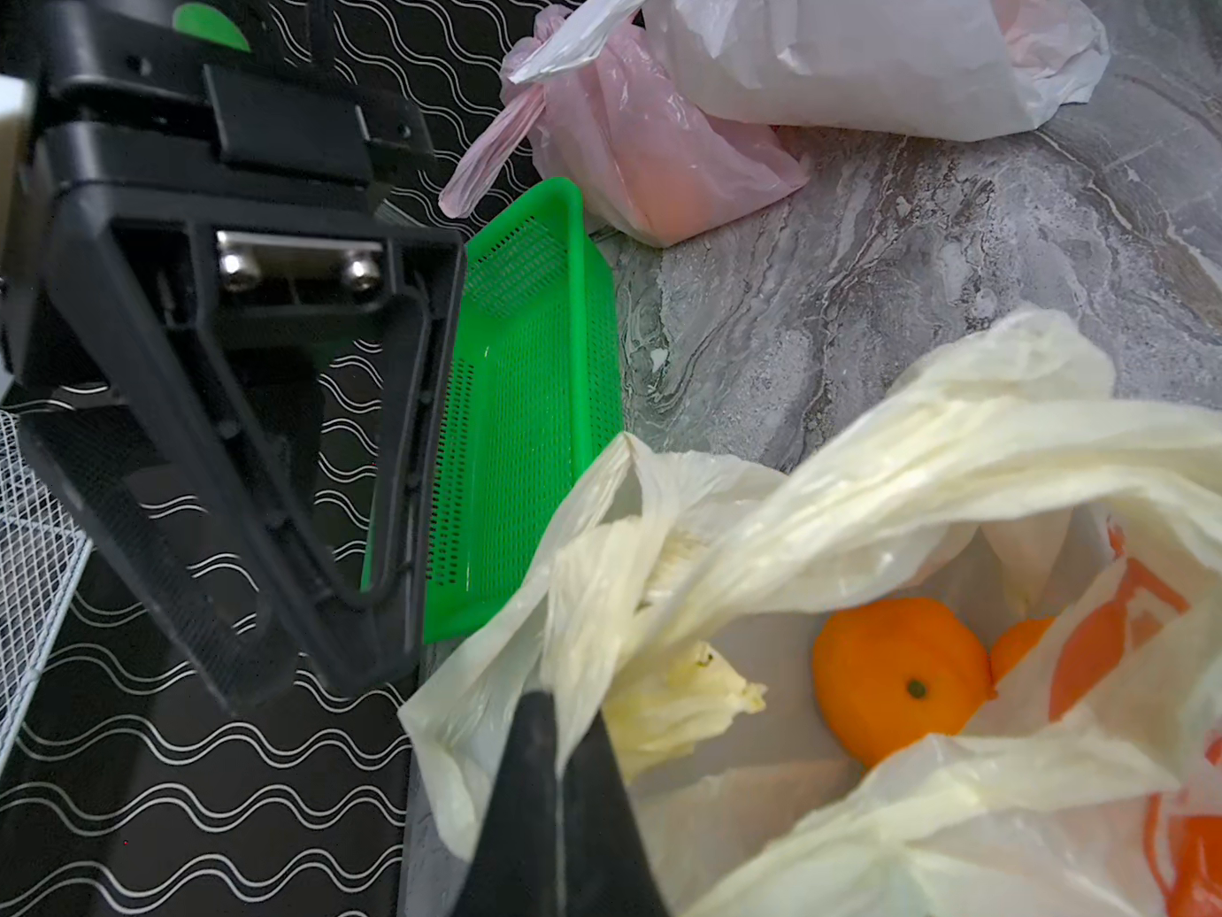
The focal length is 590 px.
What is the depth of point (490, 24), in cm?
63.2
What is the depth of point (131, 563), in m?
0.127
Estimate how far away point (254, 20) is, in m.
0.130
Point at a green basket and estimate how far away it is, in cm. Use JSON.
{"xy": [531, 422], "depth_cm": 59.6}
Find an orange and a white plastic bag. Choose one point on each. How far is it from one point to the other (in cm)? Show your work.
Orange: pixel (903, 681), depth: about 23.5 cm
White plastic bag: pixel (896, 13), depth: about 31.1 cm
Gap in the image plane: about 29.6 cm
Depth gap = 31.1 - 23.5 = 7.6 cm
Straight-line distance = sqrt(gap in the image plane^2 + depth gap^2) = sqrt(29.6^2 + 7.6^2) = 30.6 cm
